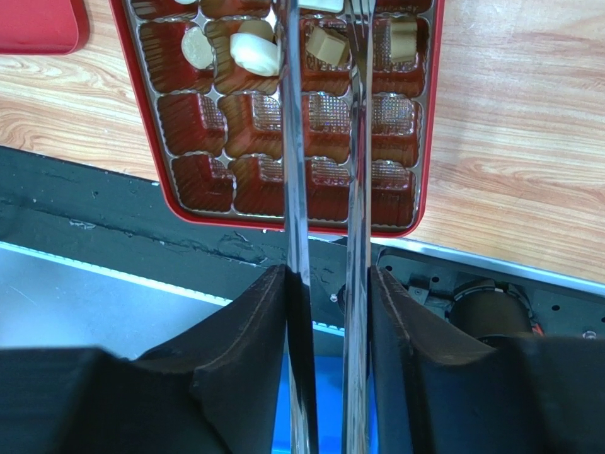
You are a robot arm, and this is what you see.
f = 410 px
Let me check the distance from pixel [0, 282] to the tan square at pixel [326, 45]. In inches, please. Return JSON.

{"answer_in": 19.5}

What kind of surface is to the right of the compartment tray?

A light wood-grain surface is to the right of the tray.

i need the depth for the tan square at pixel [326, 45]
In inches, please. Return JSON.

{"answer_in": 9.7}

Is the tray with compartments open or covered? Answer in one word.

Open

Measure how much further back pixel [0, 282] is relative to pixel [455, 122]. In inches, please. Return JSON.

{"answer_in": 9.2}

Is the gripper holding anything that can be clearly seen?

No object can clearly be seen held in the gripper.

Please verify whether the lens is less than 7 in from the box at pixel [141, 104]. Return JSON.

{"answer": false}

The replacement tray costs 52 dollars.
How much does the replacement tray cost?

The replacement tray costs 52 dollars.

